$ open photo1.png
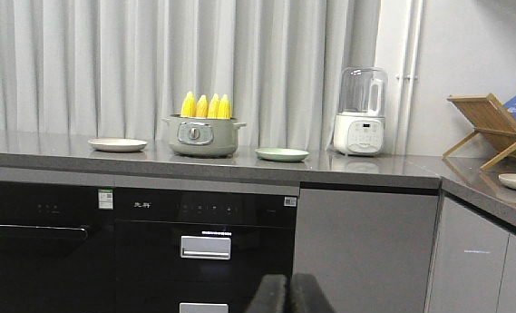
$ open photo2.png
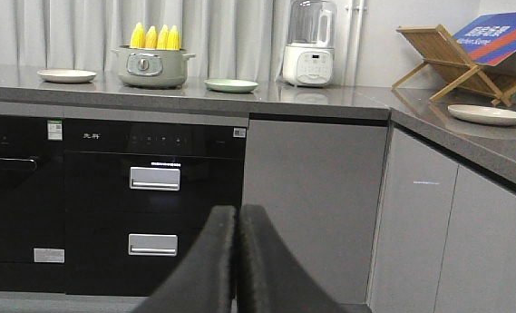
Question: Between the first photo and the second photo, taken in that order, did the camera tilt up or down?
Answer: down

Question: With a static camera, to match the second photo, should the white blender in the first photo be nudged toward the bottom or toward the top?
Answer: toward the top

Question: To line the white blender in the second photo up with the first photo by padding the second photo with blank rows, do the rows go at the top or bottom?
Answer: top

